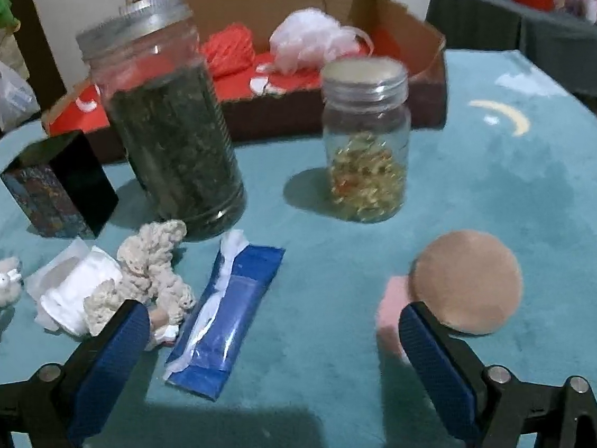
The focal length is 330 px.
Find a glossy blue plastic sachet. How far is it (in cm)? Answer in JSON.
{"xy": [222, 326], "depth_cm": 12.5}
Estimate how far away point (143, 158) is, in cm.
14.8
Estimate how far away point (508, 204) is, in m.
0.156
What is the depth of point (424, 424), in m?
0.091
